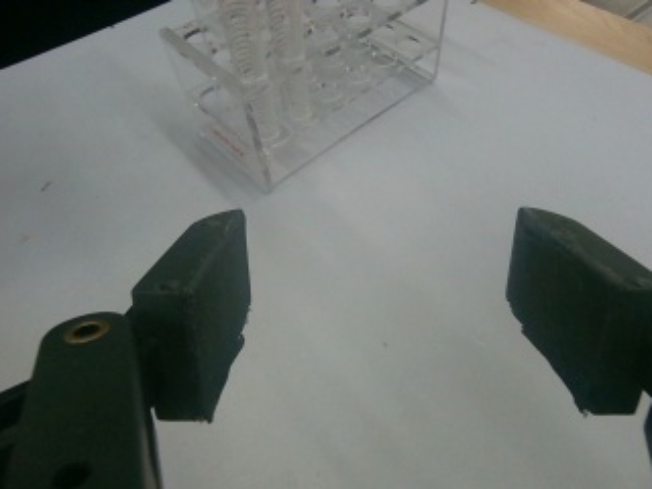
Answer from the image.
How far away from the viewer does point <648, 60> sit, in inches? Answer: Its depth is about 13.7 inches.
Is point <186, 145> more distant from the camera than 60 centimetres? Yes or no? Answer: No
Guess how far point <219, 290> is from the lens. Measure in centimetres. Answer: Close to 8.3 centimetres.
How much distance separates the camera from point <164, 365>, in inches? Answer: I'd say 2.9 inches.
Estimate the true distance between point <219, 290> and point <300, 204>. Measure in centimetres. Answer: Just about 18.1 centimetres.
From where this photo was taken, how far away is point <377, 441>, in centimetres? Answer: Roughly 18.5 centimetres.
